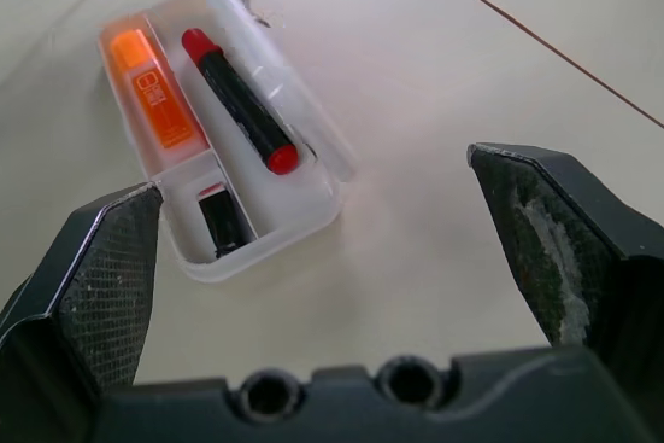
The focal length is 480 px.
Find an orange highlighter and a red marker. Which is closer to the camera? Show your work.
Orange highlighter: pixel (166, 115), depth ~ 26.7 cm
Red marker: pixel (278, 153), depth ~ 23.8 cm
Comparison: 23.8 < 26.7
Closer to the camera: red marker
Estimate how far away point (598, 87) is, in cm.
26.8
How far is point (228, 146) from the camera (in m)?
0.271
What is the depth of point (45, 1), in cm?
36.8
